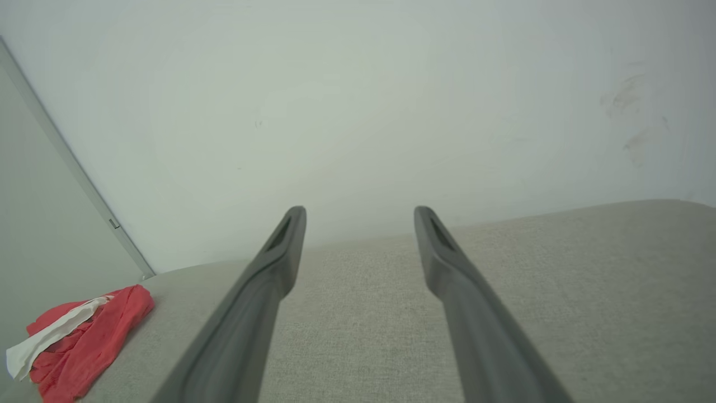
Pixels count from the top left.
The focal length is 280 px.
Would you say the garment near (84, 336) sits under 80 centimetres away from the camera?
A: No
B: Yes
=> B: Yes
I'm trying to tell which is farther from the camera, the spot at (563, 221) or the spot at (417, 130).
A: the spot at (563, 221)
B: the spot at (417, 130)
=> B: the spot at (417, 130)
Between the spot at (57, 349) and the spot at (107, 232), which is nearer the lens?
A: the spot at (57, 349)
B: the spot at (107, 232)
=> A: the spot at (57, 349)
How far from the camera would you say the spot at (287, 306) is?
A: 20 centimetres
B: 70 centimetres
C: 37 centimetres
=> C: 37 centimetres
